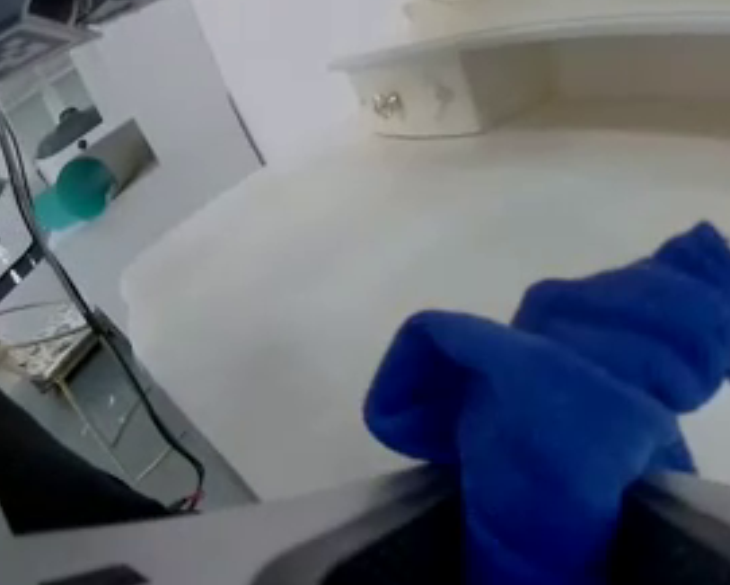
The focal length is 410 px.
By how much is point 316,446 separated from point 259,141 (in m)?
1.16

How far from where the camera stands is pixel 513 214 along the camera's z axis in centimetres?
22.8

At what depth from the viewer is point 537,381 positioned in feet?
0.27

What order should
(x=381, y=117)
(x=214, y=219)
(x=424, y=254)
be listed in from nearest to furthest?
(x=424, y=254)
(x=381, y=117)
(x=214, y=219)

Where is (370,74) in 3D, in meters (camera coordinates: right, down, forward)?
(-0.007, -0.210, 0.381)

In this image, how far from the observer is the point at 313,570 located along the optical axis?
64 mm

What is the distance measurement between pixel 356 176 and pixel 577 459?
339 mm

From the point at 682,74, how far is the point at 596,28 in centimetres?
13.2

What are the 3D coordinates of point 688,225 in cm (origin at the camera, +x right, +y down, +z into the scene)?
(15.5, -3.3, 15.4)

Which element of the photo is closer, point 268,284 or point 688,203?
point 688,203

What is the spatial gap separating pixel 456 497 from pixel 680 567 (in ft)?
0.16

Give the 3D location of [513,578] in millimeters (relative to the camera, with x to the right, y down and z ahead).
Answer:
(26, 62, 75)

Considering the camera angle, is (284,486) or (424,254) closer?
(284,486)

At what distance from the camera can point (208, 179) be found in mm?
1184

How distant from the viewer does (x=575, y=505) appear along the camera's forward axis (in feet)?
0.23

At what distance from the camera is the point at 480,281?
19.8cm

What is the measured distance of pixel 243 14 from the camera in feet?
2.71

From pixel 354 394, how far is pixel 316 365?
3.3 cm

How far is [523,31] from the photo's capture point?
22.6cm

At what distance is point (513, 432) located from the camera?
0.08 meters

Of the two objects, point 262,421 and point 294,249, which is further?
point 294,249

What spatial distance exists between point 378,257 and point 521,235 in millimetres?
90

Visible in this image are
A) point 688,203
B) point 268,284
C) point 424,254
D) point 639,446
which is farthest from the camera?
point 268,284
